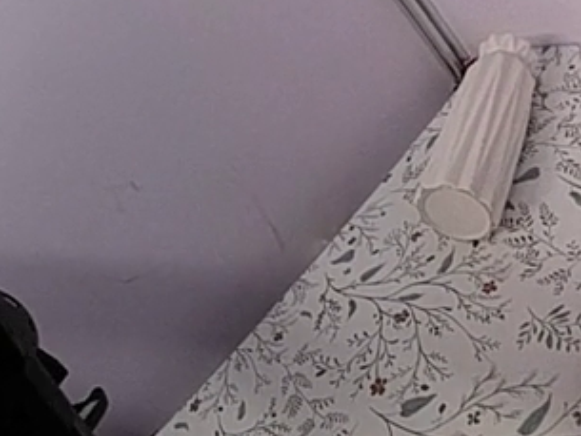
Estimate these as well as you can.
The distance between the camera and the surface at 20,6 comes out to 64.3 centimeters.
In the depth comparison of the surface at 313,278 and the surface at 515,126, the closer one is the surface at 515,126.
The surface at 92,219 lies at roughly 71.5 centimeters from the camera.
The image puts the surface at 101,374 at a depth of 74.2 centimeters.
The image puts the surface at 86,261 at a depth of 71.9 centimeters.
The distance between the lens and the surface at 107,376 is 74.8 centimeters.
